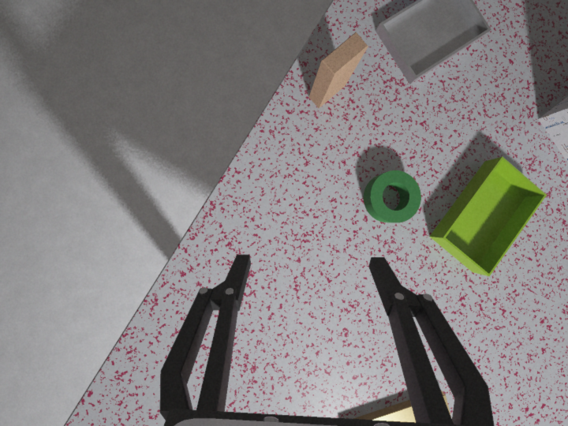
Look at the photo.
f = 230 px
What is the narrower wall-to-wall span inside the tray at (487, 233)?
6.7 cm

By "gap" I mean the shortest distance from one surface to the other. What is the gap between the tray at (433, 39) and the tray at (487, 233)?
13.3 cm

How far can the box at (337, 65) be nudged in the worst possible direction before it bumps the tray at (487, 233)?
19.6 cm

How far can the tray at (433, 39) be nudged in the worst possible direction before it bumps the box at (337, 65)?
7.2 cm

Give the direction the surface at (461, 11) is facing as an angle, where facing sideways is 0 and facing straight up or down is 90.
89 degrees

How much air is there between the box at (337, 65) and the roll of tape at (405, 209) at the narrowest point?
10.6 cm

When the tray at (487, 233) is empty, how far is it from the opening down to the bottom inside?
1.9 cm

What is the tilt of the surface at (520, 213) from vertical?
1 degree

